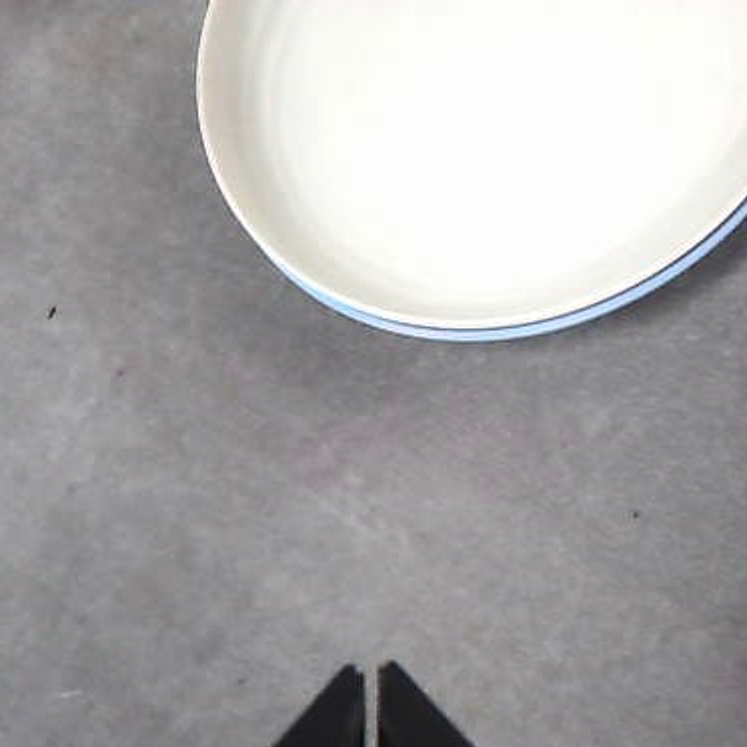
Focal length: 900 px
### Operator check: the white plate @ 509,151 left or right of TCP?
Right

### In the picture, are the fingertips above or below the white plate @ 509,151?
Below

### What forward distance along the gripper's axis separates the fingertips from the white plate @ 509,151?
8.8 in

